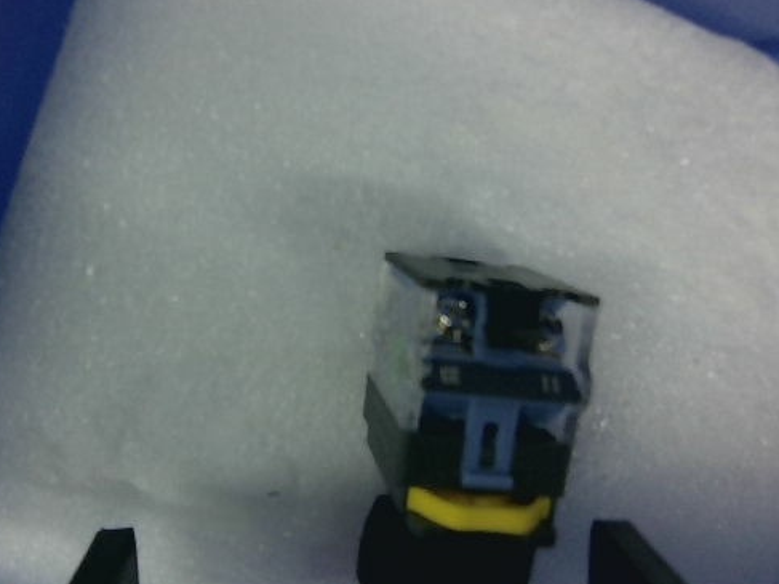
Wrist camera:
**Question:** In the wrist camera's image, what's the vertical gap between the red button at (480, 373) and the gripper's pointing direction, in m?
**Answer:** 0.047 m up relative to the gripper axis.

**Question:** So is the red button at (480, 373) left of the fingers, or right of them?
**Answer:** It's right for the red button at (480, 373).

